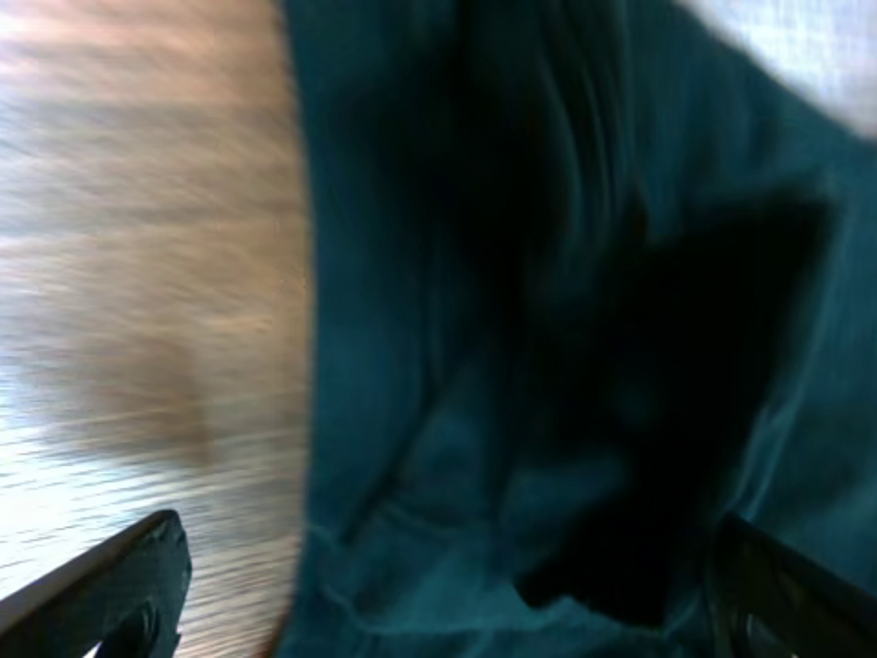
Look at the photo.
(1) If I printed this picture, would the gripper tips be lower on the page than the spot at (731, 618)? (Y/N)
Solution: N
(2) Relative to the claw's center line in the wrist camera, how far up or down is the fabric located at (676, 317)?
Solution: Up 2 cm
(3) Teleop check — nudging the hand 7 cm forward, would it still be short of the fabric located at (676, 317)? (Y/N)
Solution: N
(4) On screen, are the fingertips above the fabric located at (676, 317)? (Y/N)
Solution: N
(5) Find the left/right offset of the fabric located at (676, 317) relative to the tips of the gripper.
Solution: Right 5 cm
